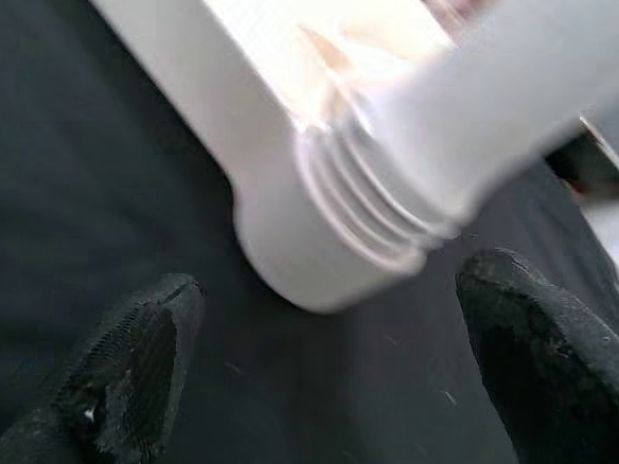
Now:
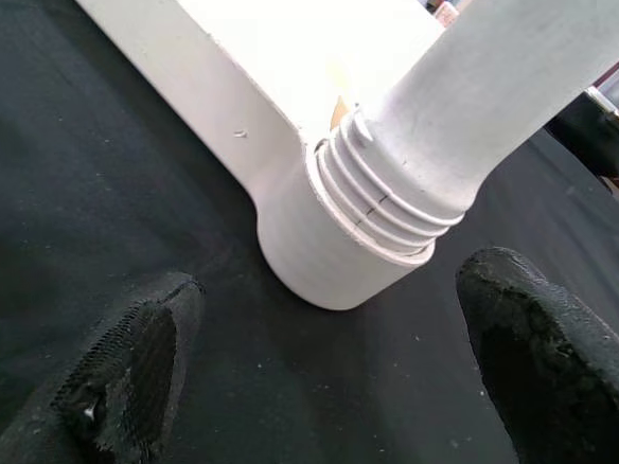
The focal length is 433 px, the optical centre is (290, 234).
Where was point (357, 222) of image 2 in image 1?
[347, 223]
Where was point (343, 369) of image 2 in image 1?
[319, 371]
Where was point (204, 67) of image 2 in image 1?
[191, 39]
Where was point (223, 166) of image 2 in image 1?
[203, 149]
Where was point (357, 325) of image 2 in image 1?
[334, 325]
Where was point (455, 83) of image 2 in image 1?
[467, 85]
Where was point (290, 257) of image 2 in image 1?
[272, 253]
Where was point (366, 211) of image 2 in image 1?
[358, 211]
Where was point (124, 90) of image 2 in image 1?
[98, 55]
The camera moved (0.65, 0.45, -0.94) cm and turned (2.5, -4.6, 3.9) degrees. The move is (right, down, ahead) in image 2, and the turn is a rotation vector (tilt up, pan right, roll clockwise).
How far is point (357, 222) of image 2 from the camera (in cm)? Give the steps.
Same point in image 1: (347, 223)
Lens distortion: small
Corrected for the turn = (347, 223) rotated by (-2.5, 4.6, -3.9) degrees = (383, 237)
Parallax in x = 383 − 357 = 26 px
Pixels from centre = 383 − 290 = 93 px
Depth = (focal length × move right − pixels from centre × move ahead) / parallax = (433 × 0.65 − 93 × (-0.94)) / 26 = (281.45 − (-87.42)) / 26 = 368.87 / 26 = 14.2 cm
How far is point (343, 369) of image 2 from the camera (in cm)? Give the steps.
Same point in image 1: (319, 371)
Lens distortion: small
Corrected for the turn = (319, 371) rotated by (-2.5, 4.6, -3.9) degrees = (365, 390)
Parallax in x = 365 − 343 = 22 px
Pixels from centre = 365 − 290 = 75 px
Depth = (focal length × move right − pixels from centre × move ahead) / parallax = (433 × 0.65 − 75 × (-0.94)) / 22 = (281.45 − (-70.5)) / 22 = 351.95 / 22 = 16.0 cm
